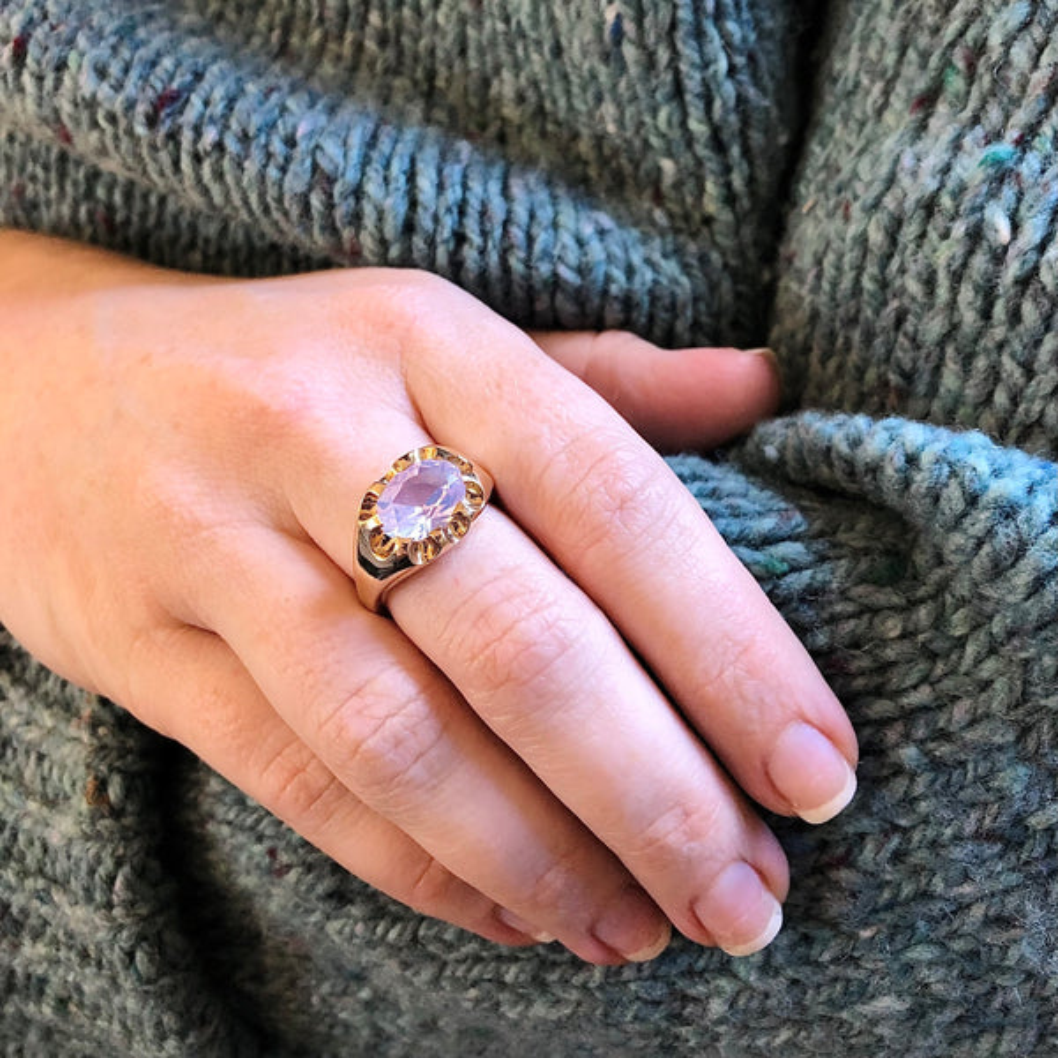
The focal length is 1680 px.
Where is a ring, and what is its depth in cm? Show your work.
Position in the image: (415, 517)
Edge pixels: (357, 593), (464, 457)
Size in pixels = sqrt((464 - 357)^2 + (593 - 457)^2) = 173 px
Actual size ≈ 2.3 cm
Depth = focal length * actual size / size in pixels = 1680 * 2.3 / 173 = 22.3 cm
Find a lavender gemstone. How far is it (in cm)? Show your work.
Position in the image: (420, 499)
Edge pixels: (383, 529), (457, 469)
Size in pixels = sqrt((457 - 383)^2 + (529 - 469)^2) = 95 px
Actual size ≈ 1.3 cm
Depth = focal length * actual size / size in pixels = 1680 * 1.3 / 95 = 23.0 cm
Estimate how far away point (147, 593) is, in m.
0.250
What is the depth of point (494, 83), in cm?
26.9
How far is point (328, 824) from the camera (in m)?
0.242
